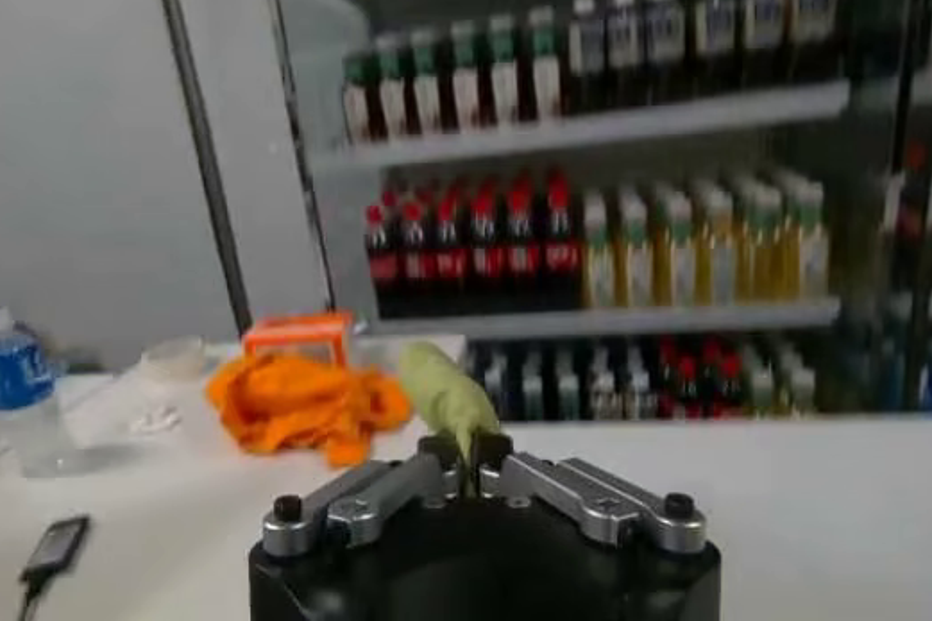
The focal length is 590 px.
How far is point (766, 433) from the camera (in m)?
0.591
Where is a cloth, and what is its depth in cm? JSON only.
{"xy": [290, 399], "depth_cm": 72.9}
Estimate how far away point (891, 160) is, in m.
0.861
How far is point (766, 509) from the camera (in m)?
0.499
